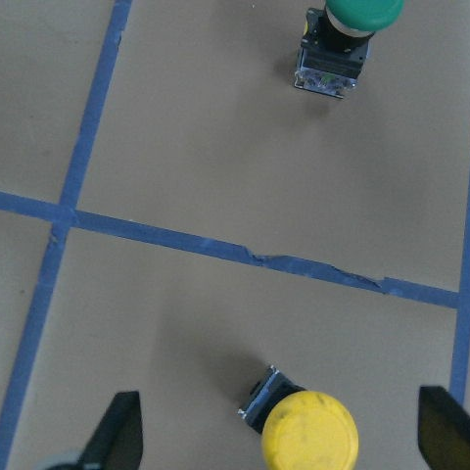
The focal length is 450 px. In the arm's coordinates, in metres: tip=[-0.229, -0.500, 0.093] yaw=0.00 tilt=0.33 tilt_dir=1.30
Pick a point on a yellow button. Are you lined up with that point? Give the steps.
Yellow button: at (309, 444)
Going straight down, the gripper lands at: (251, 379)
Offset right in the picture: about 0.017 m
Offset up in the picture: about -0.020 m
Picture right, in the arm's axes = (cos(yaw), sin(yaw)) = (cos(0.00), sin(0.00)) = (1.000, 0.000)
Picture up, in the arm's axes = (-sin(yaw), cos(yaw)) = (0.000, 1.000)
Move = offset right * picture right + offset up * picture up = 0.017 * (1.000, 0.000) + (-0.020) * (0.000, 1.000) = (0.017, -0.020) m
Target = tip + move = (-0.229, -0.500) + (0.017, -0.020) = (-0.212, -0.520) m
Length of the move = sqrt(0.017^2 + (-0.020)^2) = 0.026 m
Lined up (within 0.02 m)? 0.026 >= 0.02, so no
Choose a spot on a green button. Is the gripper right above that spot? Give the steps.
Green button: at (349, 29)
Going straight down, the gripper lands at: (251, 379)
Offset right in the picture: about 0.043 m
Offset up in the picture: about 0.166 m
Picture right, in the arm's axes = (cos(yaw), sin(yaw)) = (cos(0.00), sin(0.00)) = (1.000, 0.000)
Picture up, in the arm's axes = (-sin(yaw), cos(yaw)) = (0.000, 1.000)
Move = offset right * picture right + offset up * picture up = 0.043 * (1.000, 0.000) + 0.166 * (0.000, 1.000) = (0.043, 0.166) m
Target = tip + move = (-0.229, -0.500) + (0.043, 0.166) = (-0.186, -0.334) m
Length of the move = sqrt(0.043^2 + 0.166^2) = 0.171 m
Lined up (within 0.02 m)? 0.171 >= 0.02, so no
